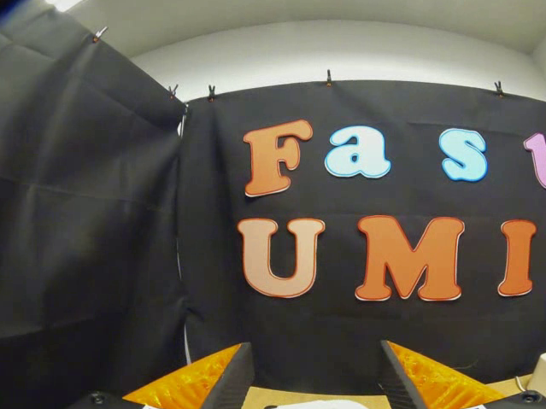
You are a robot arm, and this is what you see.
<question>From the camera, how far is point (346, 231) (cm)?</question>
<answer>It's roughly 87.3 centimetres from the lens.</answer>
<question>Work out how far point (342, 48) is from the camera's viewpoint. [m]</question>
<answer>The depth is 1.187 metres.</answer>
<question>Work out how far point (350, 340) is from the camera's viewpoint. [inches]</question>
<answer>Roughly 30.7 inches from the viewpoint.</answer>
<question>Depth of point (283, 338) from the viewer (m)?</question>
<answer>The camera is 0.863 metres from point (283, 338).</answer>
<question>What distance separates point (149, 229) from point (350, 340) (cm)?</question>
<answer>Somewhere around 84.0 centimetres.</answer>
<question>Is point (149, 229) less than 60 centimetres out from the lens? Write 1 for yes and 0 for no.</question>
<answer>0</answer>
